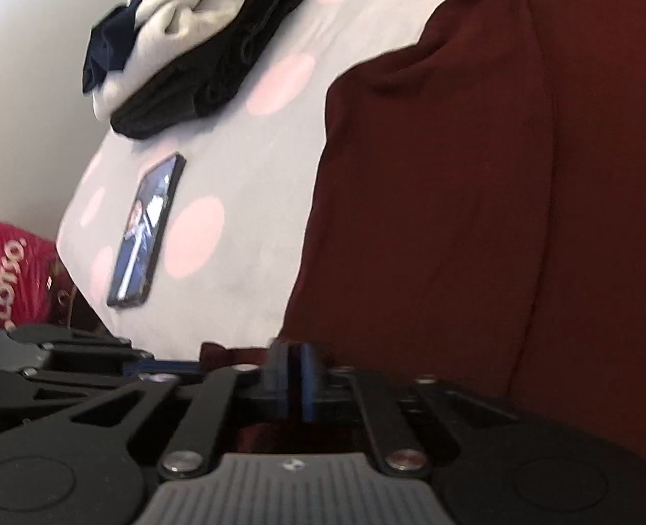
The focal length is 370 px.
Can you tell how much farther the camera is from pixel <57, 243> than from pixel <145, 6>? A rough figure will do. Tell me briefly. 34 centimetres behind.
I'm checking: pixel <522, 340> further than 30 centimetres from the camera? Yes or no? No
pixel <291, 321> further from lens than pixel <189, 79>
Yes or no? No
